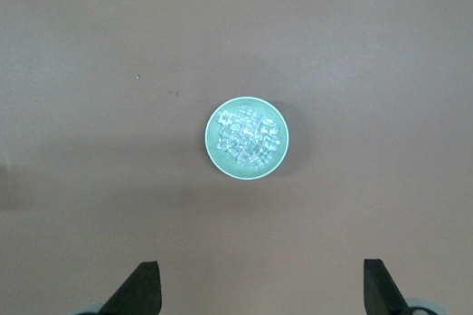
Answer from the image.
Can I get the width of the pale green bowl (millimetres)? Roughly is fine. 137
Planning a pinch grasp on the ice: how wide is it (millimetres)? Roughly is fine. 107
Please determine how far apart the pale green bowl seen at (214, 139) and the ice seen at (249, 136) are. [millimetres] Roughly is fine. 57
